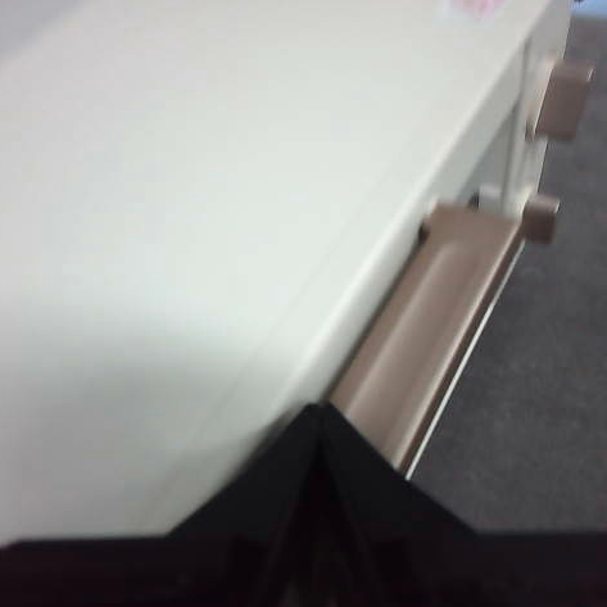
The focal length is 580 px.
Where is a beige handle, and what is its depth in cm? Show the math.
Location: (390, 389)
Edges: (384, 307), (467, 349)
Span in pixels = sqrt((467 - 384)**2 + (349 - 307)**2) = 93 px
Real span ~ 2.4 cm
Depth = focal length * real span / span in pixels = 580 * 2.4 / 93 = 15.0 cm
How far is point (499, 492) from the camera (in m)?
0.316
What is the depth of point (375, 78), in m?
0.189
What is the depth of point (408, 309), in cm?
15.6
